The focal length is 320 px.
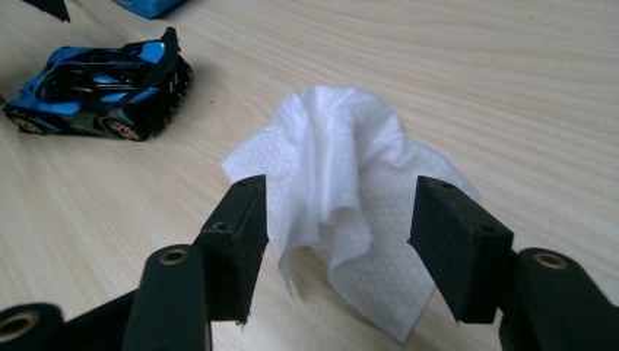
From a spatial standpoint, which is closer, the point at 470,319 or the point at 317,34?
the point at 470,319

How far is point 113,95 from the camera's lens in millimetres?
189

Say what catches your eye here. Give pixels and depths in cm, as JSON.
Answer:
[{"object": "crumpled white wipe", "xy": [351, 192], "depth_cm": 11.5}]

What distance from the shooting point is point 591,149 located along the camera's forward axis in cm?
13.2

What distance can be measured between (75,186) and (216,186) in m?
0.099

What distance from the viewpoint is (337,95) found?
0.495ft

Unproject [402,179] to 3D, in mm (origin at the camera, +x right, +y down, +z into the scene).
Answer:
(42, 2, 144)

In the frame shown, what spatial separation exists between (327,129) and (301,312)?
76 mm

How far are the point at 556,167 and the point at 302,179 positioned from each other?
10.6 cm

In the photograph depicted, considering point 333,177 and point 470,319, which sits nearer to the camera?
point 470,319

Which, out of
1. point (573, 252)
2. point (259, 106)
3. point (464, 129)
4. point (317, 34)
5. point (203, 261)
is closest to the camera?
point (203, 261)

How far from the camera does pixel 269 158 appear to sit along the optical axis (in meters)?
0.152

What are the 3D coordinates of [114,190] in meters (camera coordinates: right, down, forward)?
(-0.114, 0.009, 0.184)

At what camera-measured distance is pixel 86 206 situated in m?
0.183

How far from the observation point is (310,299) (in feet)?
0.418

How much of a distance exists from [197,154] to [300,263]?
3.61 inches

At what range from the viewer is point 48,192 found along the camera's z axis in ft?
0.647

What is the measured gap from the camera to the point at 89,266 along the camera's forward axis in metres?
0.161
